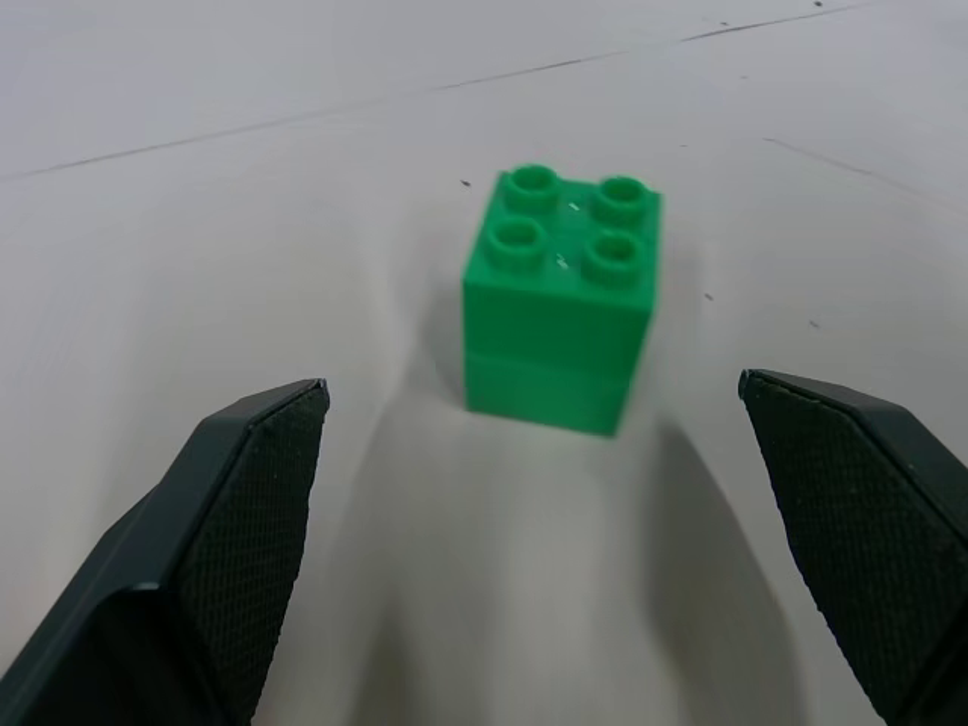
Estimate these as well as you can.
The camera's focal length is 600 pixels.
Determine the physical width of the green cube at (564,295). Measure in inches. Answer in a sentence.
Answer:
The green cube at (564,295) has a width of 1.2 inches.
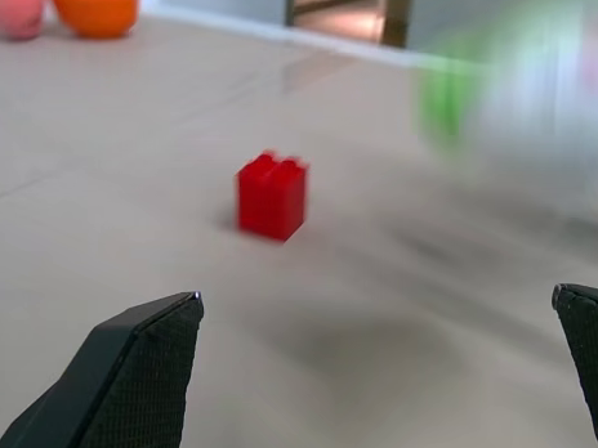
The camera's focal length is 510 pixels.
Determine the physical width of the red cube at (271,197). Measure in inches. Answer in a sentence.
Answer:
The red cube at (271,197) has a width of 1.5 inches.
